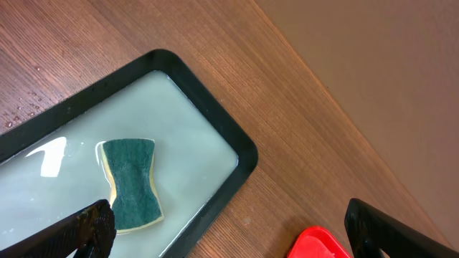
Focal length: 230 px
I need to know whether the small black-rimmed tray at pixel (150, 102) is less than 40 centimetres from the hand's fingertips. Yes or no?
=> Yes
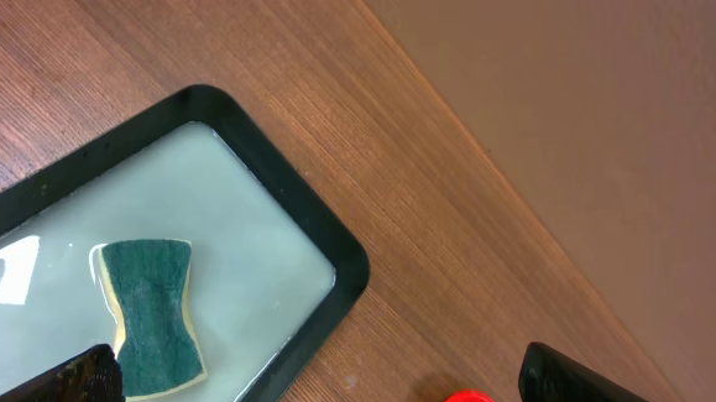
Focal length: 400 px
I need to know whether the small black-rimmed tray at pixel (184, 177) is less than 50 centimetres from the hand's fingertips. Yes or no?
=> Yes
